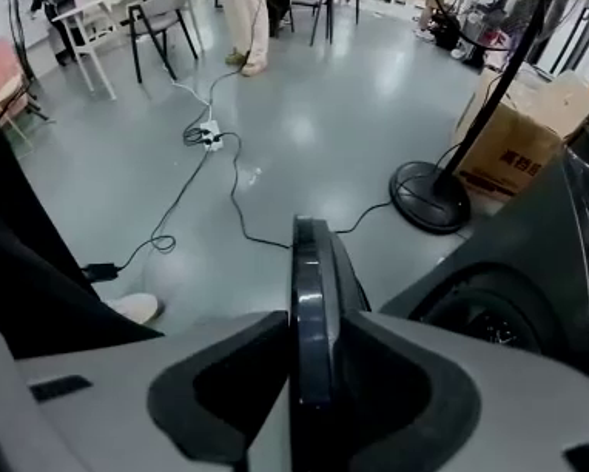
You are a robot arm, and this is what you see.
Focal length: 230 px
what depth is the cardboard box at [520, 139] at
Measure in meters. About 0.67 m from the camera.
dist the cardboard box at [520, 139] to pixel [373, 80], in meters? I'd say 1.27 m.
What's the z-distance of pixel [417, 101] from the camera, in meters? 1.43 m from the camera.
